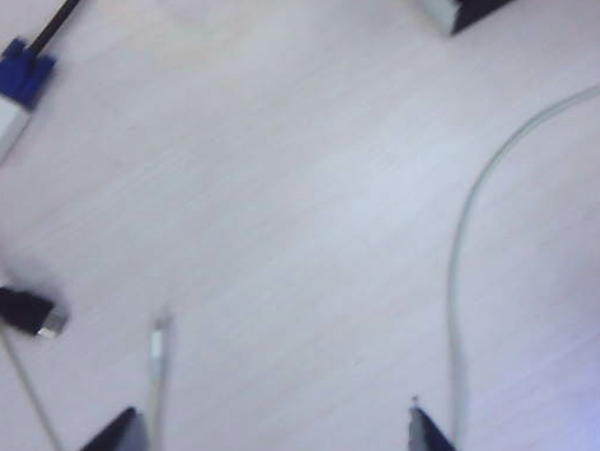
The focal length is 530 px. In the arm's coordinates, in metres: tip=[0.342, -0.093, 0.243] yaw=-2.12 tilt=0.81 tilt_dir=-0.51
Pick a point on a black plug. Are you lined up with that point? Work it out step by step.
Black plug: at (27, 310)
Spot straight below the gripper: (321, 393)
Error right in the image ≈ -0.162 m
Error up in the image ≈ 0.040 m
Image right, in the arm's axes = (cos(yaw), sin(yaw)) = (cos(-2.12), sin(-2.12)) = (-0.522, -0.853)
Image up, in the arm's axes = (-sin(yaw), cos(yaw)) = (0.853, -0.522)
Move = error right × image right + error up × image up = -0.162 × (-0.522, -0.853) + 0.040 × (0.853, -0.522) = (0.119, 0.117) m
New position = tip + move = (0.342, -0.093) + (0.119, 0.117) = (0.461, 0.024) m
Distance to move = √(0.119² + 0.117²) = 0.167 m
Lined up (within 0.02 m)? 0.167 ≥ 0.02, so no
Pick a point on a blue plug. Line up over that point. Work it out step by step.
Blue plug: at (18, 74)
Spot straight below the gripper: (321, 393)
Error right in the image ≈ -0.186 m
Error up in the image ≈ 0.180 m
Image right, in the arm's axes = (cos(yaw), sin(yaw)) = (cos(-2.12), sin(-2.12)) = (-0.522, -0.853)
Image up, in the arm's axes = (-sin(yaw), cos(yaw)) = (0.853, -0.522)
Move = error right × image right + error up × image up = -0.186 × (-0.522, -0.853) + 0.180 × (0.853, -0.522) = (0.251, 0.065) m
New position = tip + move = (0.342, -0.093) + (0.251, 0.065) = (0.593, -0.028) m
Distance to move = √(0.251² + 0.065²) = 0.259 m
Already lined up (within 0.02 m)? 0.259 ≥ 0.02, so no
